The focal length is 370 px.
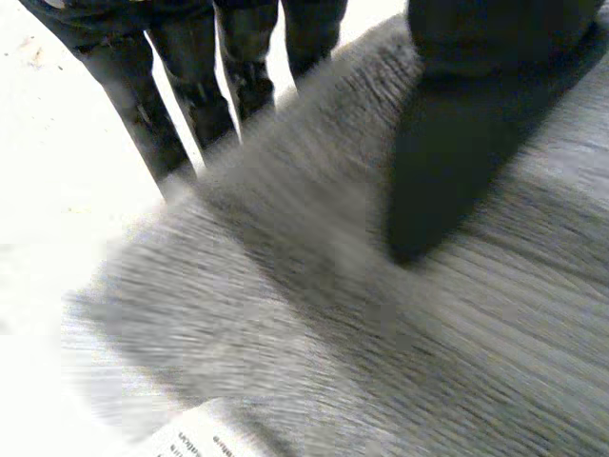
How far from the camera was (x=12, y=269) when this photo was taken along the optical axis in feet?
1.597

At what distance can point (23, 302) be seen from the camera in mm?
494

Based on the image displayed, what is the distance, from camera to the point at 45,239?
49.3 centimetres

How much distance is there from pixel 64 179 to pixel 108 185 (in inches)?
2.14

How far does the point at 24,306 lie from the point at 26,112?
9.95 inches

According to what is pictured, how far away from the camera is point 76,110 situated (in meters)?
0.485

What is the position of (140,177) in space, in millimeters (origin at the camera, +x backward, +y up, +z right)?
(-515, 75, -229)

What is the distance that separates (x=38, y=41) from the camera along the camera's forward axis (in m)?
0.465

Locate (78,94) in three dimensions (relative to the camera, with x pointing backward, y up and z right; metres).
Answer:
(-0.483, 0.179, -0.296)

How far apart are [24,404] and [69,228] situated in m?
0.216

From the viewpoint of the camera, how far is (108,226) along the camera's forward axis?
1.678 feet

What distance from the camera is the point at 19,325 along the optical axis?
0.496 meters

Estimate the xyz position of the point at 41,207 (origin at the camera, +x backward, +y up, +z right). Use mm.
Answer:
(-487, 32, -347)

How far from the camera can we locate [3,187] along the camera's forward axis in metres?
0.473

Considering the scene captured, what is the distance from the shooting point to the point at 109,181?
0.505 m
